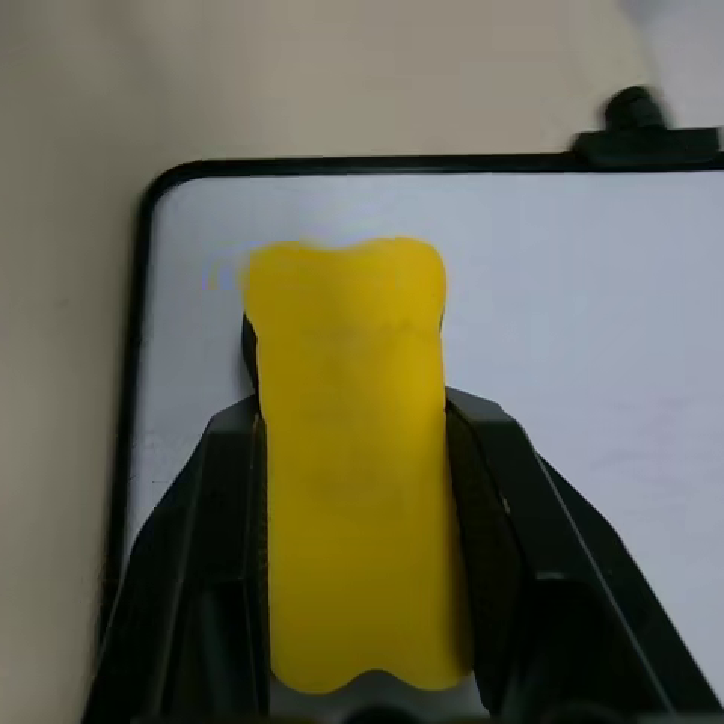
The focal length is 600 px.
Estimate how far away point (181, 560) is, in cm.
6.3
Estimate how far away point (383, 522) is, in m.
0.080
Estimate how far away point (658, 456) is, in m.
0.101
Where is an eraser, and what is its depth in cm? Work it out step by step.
Pixel: (352, 454)
Endpoints: (342, 248), (368, 670)
Size in the image = √((368 − 342)² + (670 − 248)²) = 423 px
Actual size ≈ 6.1 cm
Distance from the camera = focal length × actual size / size in the image = 600 × 6.1 / 423 = 8.7 cm
